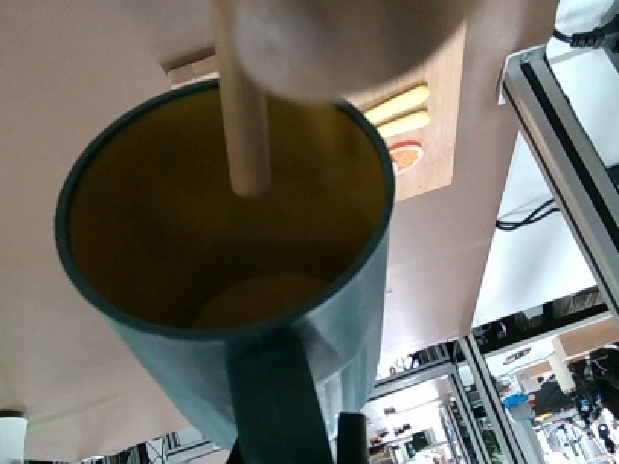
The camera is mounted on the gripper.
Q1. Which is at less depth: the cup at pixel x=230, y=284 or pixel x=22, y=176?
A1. The cup at pixel x=230, y=284 is closest.

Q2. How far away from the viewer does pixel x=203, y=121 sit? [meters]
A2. Pixel x=203, y=121 sits about 0.166 m away.

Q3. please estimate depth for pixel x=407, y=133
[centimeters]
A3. That's 60.2 cm.

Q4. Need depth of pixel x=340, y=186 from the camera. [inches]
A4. Approximately 7.0 in.

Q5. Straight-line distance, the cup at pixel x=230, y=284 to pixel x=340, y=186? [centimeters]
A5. Straight line: 6.0 cm.

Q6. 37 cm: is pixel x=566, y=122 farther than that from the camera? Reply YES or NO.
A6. YES

